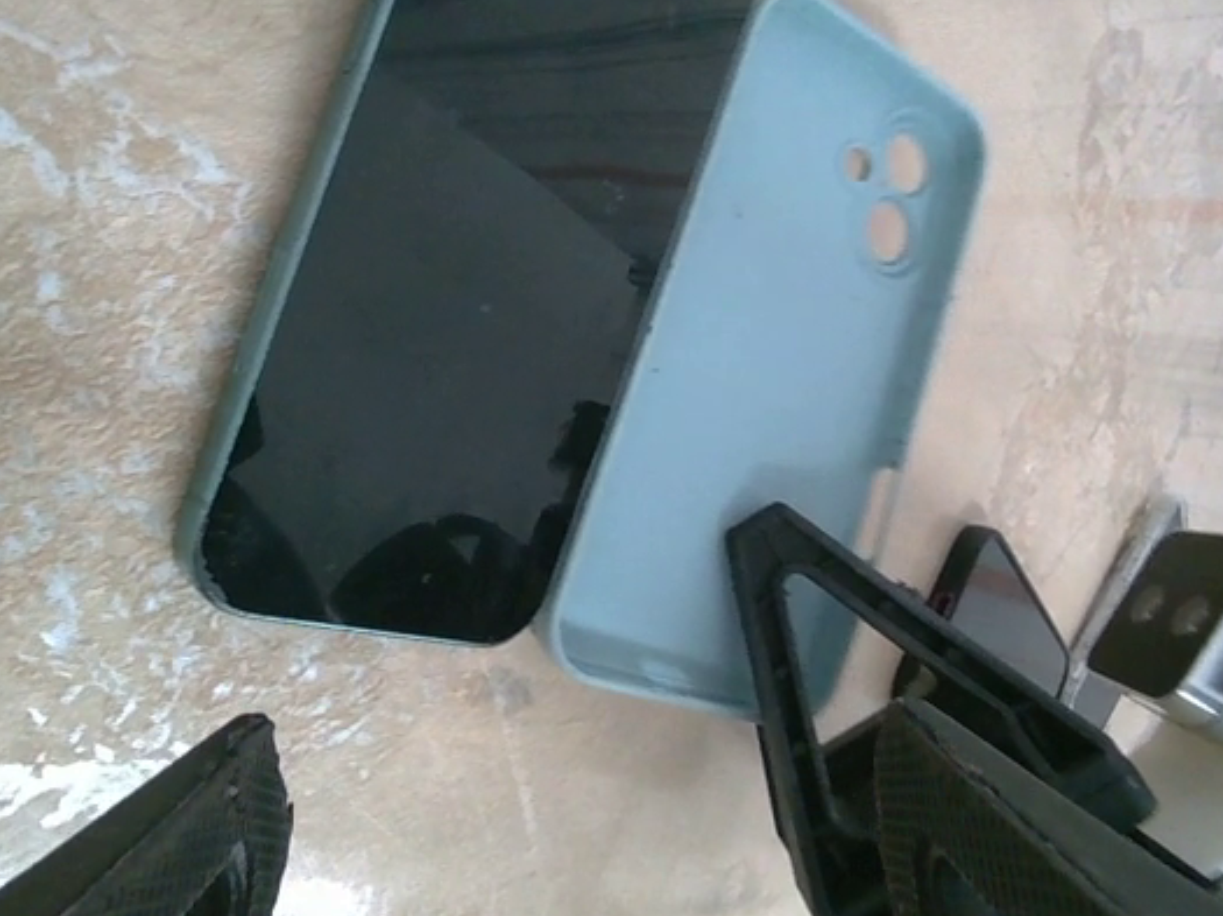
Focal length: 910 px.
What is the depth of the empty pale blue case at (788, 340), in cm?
21.4
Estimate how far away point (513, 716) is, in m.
0.19
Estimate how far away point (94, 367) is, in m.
0.12
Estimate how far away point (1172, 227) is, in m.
0.43
